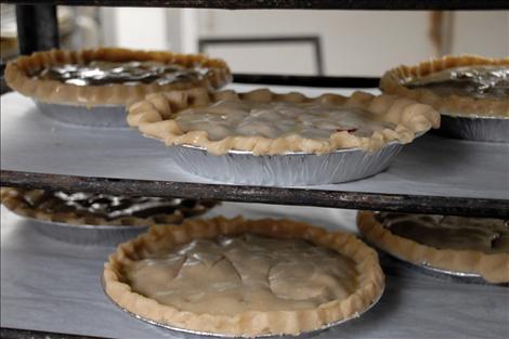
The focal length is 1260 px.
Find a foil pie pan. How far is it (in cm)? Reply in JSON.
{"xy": [211, 335], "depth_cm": 104.0}
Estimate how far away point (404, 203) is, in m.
0.994
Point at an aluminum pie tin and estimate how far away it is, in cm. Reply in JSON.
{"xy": [285, 165], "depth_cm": 100.6}
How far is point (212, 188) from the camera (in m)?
1.017
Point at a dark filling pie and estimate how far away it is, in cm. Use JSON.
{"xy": [109, 204], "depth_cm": 133.6}
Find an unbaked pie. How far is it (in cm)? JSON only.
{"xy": [279, 121], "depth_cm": 110.6}
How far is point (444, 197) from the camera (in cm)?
99.6
